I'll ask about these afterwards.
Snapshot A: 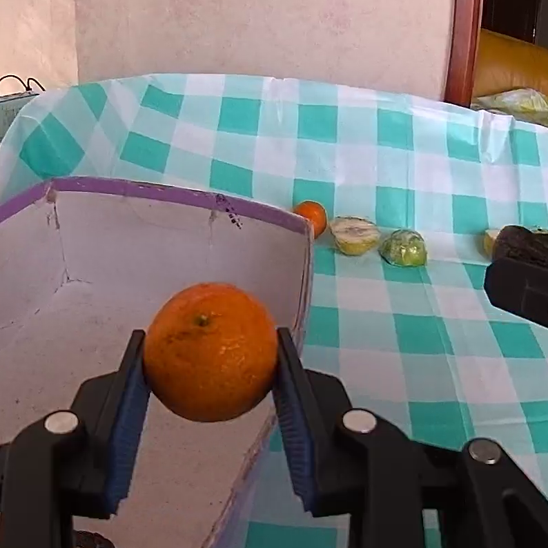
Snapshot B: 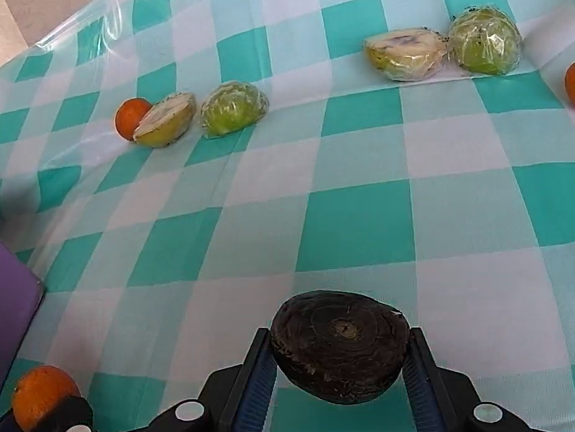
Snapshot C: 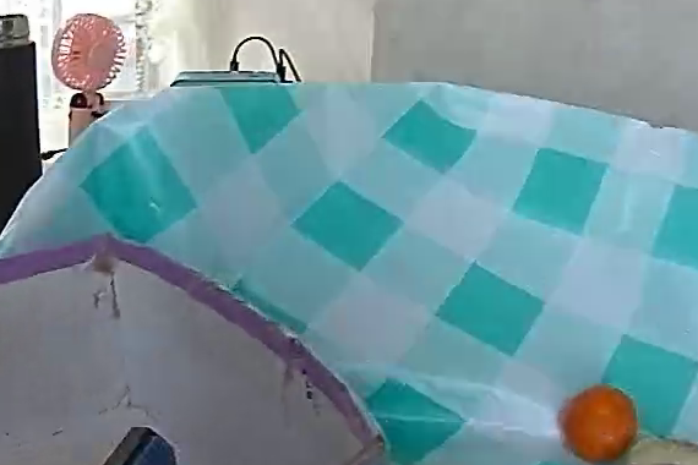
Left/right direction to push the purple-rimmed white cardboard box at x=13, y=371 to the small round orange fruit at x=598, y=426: right.
